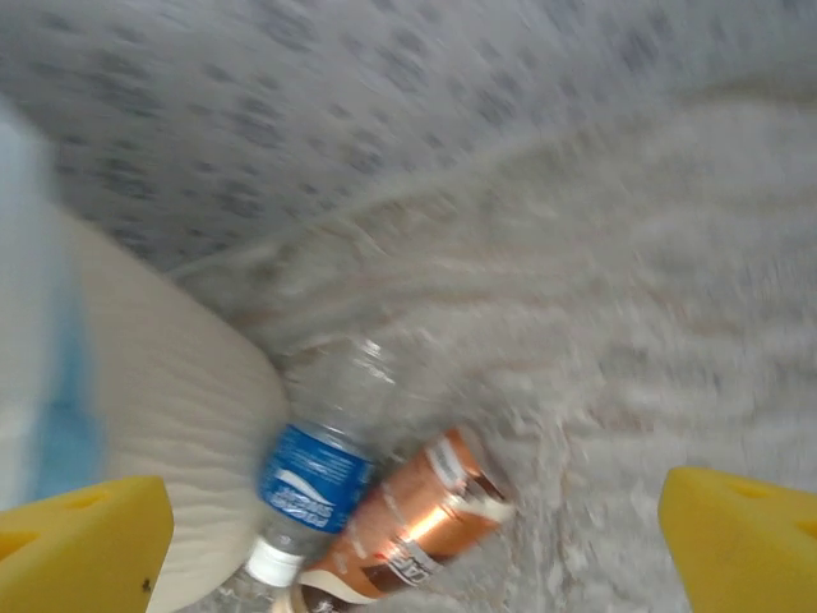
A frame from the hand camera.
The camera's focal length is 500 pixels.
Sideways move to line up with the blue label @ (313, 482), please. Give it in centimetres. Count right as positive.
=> -5.7
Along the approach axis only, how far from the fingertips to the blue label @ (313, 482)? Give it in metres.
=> 0.149
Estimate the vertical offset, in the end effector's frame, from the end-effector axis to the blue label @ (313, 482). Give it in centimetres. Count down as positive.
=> 14.3
